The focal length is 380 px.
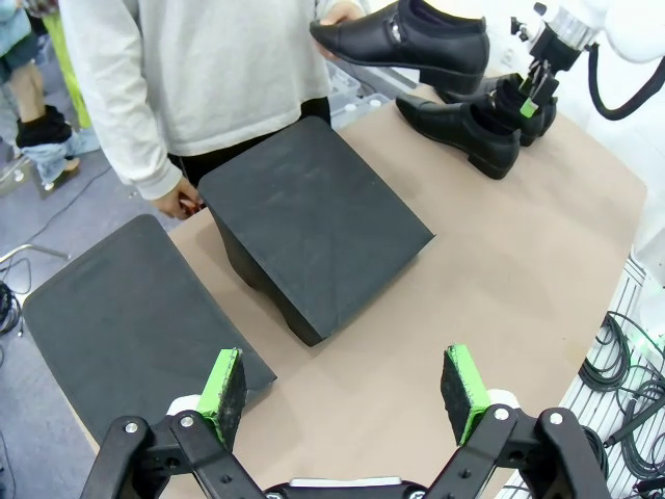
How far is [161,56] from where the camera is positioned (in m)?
0.463

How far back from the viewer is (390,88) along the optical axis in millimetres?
2044

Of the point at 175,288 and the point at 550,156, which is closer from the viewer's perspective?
the point at 175,288

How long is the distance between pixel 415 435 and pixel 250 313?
0.871 ft

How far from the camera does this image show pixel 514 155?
613 mm

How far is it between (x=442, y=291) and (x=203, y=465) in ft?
1.603

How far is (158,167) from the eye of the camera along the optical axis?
53.6 cm

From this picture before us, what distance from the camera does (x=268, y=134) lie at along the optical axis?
26.96 inches

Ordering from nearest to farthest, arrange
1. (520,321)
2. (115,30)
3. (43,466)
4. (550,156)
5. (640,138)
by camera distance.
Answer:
(115,30)
(520,321)
(550,156)
(43,466)
(640,138)

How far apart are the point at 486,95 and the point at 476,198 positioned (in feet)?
0.802

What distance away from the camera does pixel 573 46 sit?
1.519 ft

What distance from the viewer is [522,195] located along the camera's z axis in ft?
2.105

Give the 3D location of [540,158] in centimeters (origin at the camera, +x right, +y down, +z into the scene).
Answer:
(45.1, -20.6, 70.6)

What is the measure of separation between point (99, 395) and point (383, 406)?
13.19 inches

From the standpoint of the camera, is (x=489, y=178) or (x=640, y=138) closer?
(x=489, y=178)

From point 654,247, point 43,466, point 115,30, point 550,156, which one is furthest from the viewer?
point 654,247

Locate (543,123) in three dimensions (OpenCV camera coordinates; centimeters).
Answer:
(46.6, -28.7, 69.8)

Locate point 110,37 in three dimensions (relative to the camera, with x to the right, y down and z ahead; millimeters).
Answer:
(-299, -292, 385)

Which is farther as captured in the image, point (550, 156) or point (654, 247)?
point (654, 247)

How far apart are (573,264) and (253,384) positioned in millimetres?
557

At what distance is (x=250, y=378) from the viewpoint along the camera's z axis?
15.05 inches

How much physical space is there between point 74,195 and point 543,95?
2129mm

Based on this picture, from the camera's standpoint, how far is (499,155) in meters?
0.606
